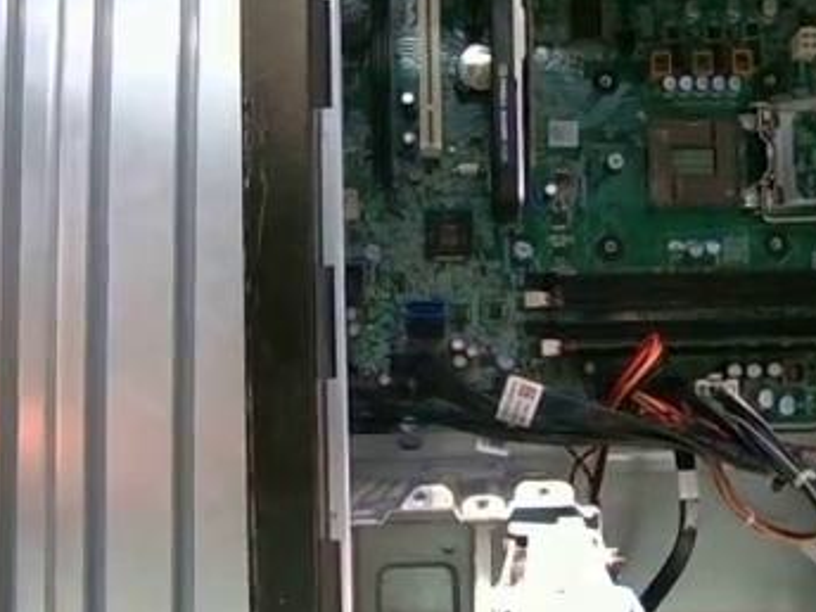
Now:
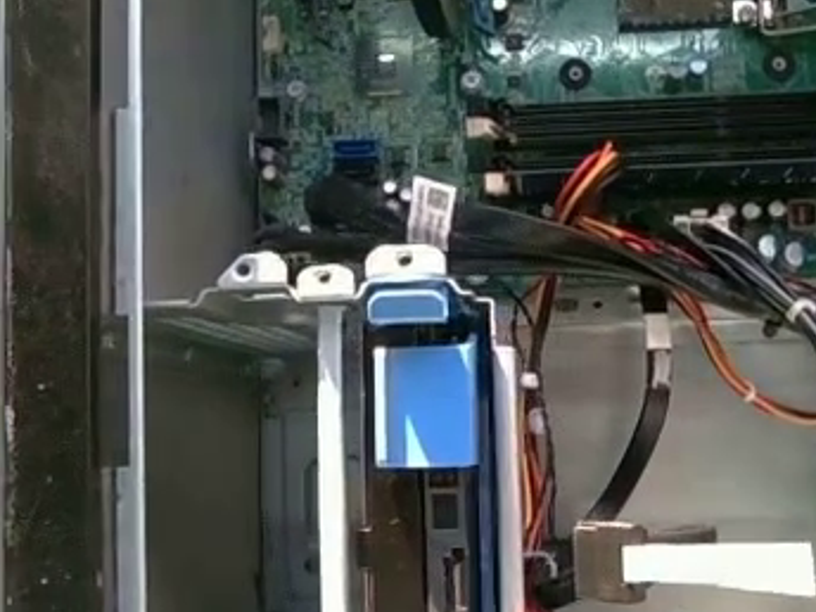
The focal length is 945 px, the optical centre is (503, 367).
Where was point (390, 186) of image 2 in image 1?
[457, 344]
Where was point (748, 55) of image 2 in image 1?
[751, 235]
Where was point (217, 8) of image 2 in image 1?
hidden
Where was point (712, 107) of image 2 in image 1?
[723, 284]
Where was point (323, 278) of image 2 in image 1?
[481, 505]
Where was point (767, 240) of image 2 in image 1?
[765, 394]
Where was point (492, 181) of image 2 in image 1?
[548, 345]
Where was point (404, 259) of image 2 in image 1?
[542, 490]
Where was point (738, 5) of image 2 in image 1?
[745, 195]
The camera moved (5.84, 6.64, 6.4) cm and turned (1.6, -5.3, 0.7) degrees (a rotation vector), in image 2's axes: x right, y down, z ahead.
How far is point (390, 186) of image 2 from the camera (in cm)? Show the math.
In image 1: (457, 344)
Lens distortion: small
Corrected for the turn = (457, 344) rotated by (-1.6, 5.3, -0.7) degrees = (544, 370)
Parallax in y = 370 - 186 = 184 px
Pixels from centre = 370 - 367 = 3 px
Depth = (focal length * move down - pixels from centre * move ahead) / parallax = (945 * 6.64 - 3 * 6.4) / 184 = (6274.8 - 19.2) / 184 = 6255.6 / 184 = 34.0 cm
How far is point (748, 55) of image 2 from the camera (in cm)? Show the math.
In image 1: (751, 235)
Lens distortion: small
Corrected for the turn = (751, 235) rotated by (-1.6, 5.3, -0.7) degrees = (844, 255)
Parallax in y = 255 - 55 = 200 px
Pixels from centre = 255 - 367 = -112 px
Depth = (focal length * move down - pixels from centre * move ahead) / parallax = (945 * 6.64 - (-112) * 6.4) / 200 = (6274.8 - (-716.8)) / 200 = 6991.6 / 200 = 35.0 cm
